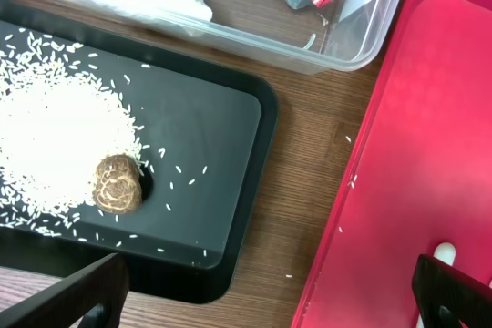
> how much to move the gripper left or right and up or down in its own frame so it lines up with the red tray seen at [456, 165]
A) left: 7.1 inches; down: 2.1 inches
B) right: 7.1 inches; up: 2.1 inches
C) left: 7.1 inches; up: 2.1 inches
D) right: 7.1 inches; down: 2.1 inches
D
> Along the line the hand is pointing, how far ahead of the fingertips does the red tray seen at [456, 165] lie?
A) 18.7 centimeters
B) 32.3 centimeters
A
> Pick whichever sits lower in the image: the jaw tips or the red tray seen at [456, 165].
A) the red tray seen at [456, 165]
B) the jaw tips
B
